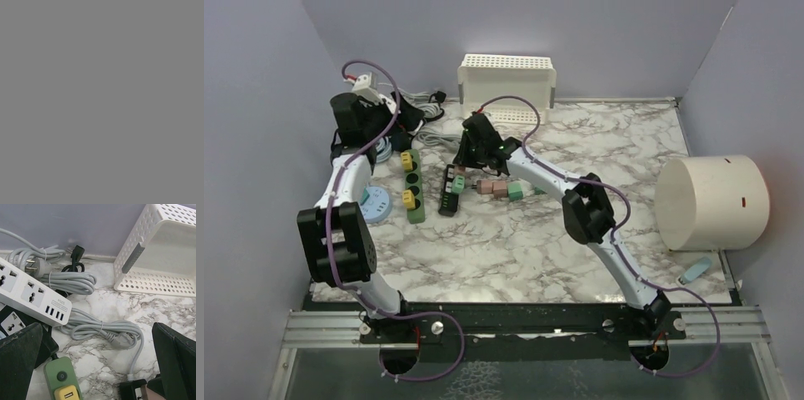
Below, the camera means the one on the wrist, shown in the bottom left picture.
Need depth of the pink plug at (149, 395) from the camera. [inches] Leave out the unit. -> 12.8
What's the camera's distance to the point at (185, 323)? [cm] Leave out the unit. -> 50.1
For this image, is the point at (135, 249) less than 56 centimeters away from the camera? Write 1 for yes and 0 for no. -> 1
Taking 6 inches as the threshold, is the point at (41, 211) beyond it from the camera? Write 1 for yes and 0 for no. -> 1
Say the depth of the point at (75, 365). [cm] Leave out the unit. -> 36.6
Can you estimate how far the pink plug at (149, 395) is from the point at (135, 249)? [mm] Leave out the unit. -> 271
